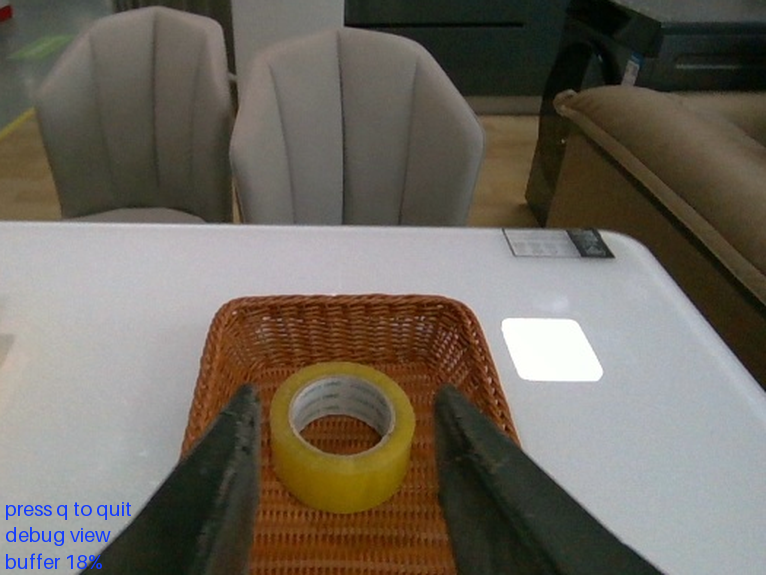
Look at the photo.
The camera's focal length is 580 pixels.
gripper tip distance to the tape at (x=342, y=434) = 41.0 centimetres.
